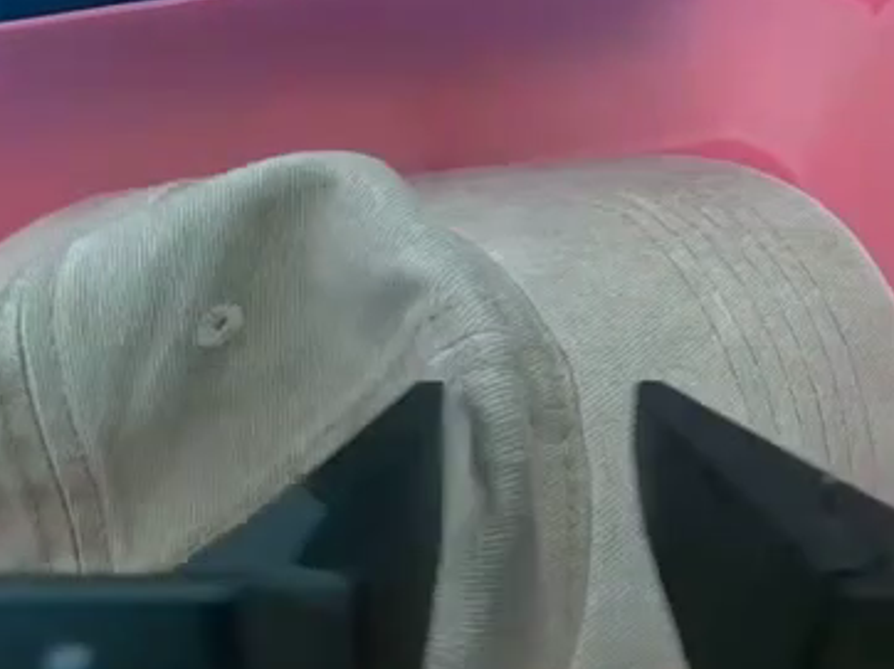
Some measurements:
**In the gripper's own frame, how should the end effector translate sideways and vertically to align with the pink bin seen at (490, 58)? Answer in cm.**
left 0.6, up 4.2

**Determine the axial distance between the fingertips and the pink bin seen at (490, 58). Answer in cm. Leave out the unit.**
9.4

